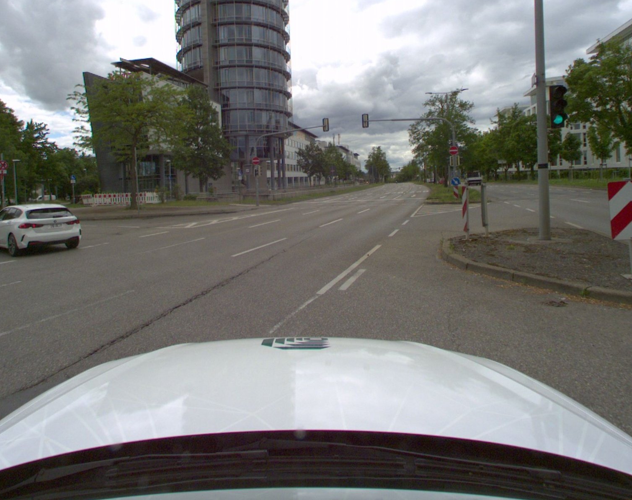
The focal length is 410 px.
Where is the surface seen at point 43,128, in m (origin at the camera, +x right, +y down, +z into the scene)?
(-35.59, -15.48, 48.91)

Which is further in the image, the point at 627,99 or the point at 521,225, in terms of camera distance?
the point at 627,99

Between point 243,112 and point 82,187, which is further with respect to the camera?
point 243,112

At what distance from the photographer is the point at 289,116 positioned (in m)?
72.2

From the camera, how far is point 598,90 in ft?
90.9

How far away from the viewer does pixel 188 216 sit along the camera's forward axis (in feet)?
81.8

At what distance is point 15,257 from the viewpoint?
37.2ft

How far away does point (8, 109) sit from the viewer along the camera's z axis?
4508 cm

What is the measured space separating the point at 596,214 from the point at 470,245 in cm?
874

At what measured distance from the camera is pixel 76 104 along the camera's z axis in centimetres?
2676

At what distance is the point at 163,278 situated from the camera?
7.41 metres

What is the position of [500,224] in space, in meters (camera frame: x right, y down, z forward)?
(5.88, -0.88, 13.54)

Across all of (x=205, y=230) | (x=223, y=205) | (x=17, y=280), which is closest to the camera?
(x=17, y=280)

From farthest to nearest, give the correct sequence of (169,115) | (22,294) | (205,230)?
(169,115)
(205,230)
(22,294)

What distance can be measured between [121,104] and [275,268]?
24571 millimetres

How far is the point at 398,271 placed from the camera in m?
7.37

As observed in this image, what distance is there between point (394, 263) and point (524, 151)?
252 ft

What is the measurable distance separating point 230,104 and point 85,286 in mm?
61025

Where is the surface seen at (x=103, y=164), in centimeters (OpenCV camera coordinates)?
(-2469, -969, 4459)

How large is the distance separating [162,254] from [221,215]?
15357mm

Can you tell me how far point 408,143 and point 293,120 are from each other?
3089 centimetres

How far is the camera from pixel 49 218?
35.3 ft

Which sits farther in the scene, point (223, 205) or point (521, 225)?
point (223, 205)
